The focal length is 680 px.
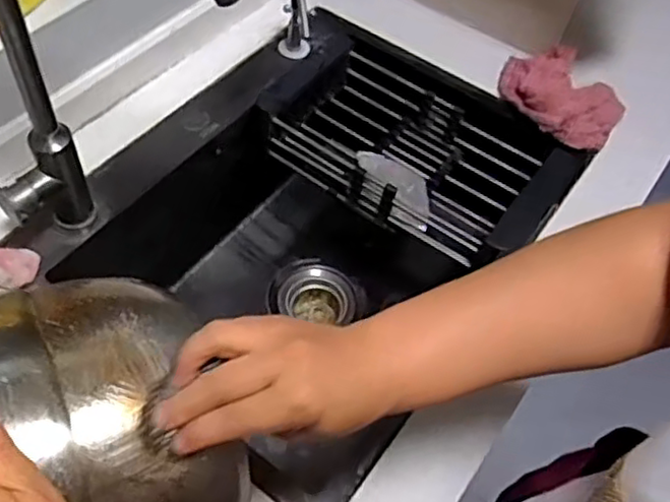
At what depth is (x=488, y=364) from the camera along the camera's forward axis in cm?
41.6

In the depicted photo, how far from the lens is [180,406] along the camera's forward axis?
14.70 inches

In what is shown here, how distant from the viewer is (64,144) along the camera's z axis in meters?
0.62

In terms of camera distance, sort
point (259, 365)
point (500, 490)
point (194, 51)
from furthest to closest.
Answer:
point (194, 51)
point (500, 490)
point (259, 365)

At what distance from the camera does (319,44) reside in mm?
913

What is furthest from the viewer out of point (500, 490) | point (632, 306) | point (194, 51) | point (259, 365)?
point (194, 51)

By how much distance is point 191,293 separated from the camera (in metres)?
0.90

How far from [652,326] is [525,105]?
19.97 inches

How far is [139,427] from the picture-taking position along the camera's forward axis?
375mm

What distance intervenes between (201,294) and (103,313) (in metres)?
0.49

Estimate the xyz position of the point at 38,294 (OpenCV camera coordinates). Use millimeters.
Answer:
(-196, 29, 435)

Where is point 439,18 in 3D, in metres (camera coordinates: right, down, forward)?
(0.150, -0.335, 0.989)

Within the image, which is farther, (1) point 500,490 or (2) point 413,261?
(2) point 413,261

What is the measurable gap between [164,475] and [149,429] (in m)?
0.03

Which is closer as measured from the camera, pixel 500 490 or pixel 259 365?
pixel 259 365

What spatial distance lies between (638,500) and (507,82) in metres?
0.69

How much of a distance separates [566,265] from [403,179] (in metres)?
0.49

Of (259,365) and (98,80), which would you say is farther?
(98,80)

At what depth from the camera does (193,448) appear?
14.75 inches

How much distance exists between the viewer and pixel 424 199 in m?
0.90

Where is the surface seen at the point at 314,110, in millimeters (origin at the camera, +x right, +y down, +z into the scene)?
(-28, -194, 934)

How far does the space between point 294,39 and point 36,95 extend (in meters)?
0.41

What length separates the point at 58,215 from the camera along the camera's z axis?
69.9cm
